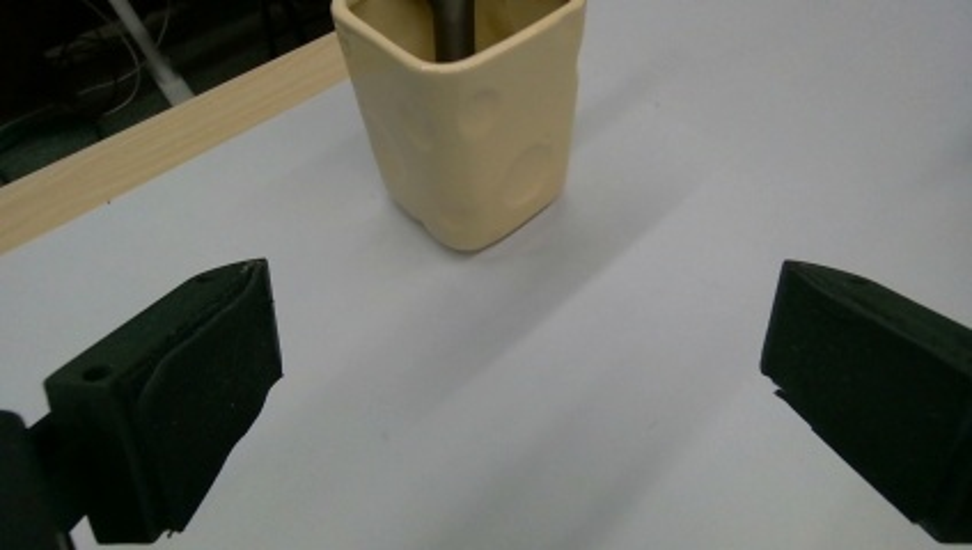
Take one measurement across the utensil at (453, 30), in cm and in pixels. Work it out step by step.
Real span ≈ 1.7 cm
Endpoints: (434, 30), (473, 30)
Span in the image = 473 - 434 = 39 px
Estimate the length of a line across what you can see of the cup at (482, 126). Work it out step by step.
Real span ≈ 9.6 cm
Endpoints: (365, 126), (571, 126)
Span in the image = 571 - 365 = 206 px
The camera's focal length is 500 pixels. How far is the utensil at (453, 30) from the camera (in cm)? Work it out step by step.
Distance from the camera = focal length · real span / span in the image = 500 · 1.7 / 39 = 21.8 cm
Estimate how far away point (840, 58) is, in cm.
33.8
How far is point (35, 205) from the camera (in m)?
0.33
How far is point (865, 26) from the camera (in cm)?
35.7
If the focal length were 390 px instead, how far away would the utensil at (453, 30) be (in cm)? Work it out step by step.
Distance from the camera = focal length · real span / span in the image = 390 · 1.7 / 39 = 17.0 cm
